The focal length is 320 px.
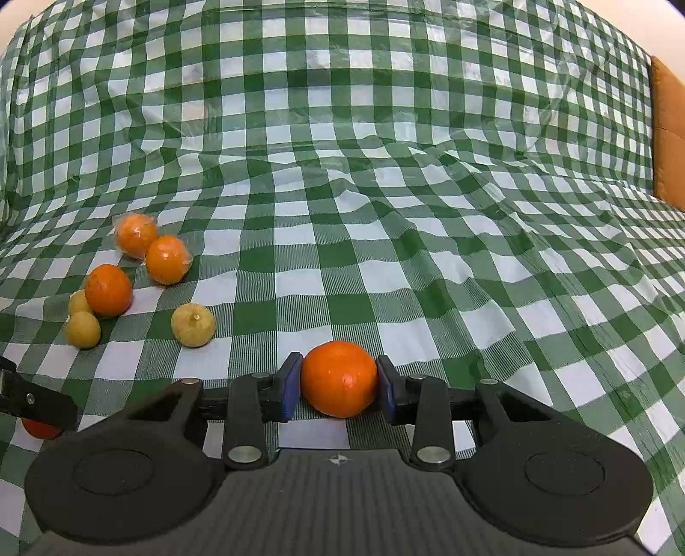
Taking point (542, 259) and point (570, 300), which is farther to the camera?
point (542, 259)

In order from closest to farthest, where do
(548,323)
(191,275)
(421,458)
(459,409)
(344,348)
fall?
1. (421,458)
2. (459,409)
3. (344,348)
4. (548,323)
5. (191,275)

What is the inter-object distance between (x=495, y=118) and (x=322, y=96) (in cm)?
27.7

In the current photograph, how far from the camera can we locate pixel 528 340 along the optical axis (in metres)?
0.181

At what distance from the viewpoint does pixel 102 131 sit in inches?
13.23

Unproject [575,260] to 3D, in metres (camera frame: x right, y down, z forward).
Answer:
(0.226, -0.026, 0.247)

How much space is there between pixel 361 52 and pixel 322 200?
0.261 metres

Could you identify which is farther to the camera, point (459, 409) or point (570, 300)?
point (570, 300)

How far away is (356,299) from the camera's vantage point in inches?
8.07

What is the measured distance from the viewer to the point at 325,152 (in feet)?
1.257

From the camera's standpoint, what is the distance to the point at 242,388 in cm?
8.6

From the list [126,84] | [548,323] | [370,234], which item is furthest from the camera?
[126,84]

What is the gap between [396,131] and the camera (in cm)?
42.0

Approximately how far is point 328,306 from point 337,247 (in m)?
0.063

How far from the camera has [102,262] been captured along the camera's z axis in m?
0.231

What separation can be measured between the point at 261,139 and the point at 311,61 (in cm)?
13.7

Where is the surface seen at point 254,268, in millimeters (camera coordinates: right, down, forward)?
(-63, -14, 227)

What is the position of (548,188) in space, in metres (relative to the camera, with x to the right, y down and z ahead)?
(0.302, -0.143, 0.377)

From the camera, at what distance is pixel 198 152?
361 millimetres

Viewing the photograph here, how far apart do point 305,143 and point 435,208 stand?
204 mm

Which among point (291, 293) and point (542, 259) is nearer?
point (291, 293)

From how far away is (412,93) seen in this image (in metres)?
0.399

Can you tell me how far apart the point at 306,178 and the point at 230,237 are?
0.426ft
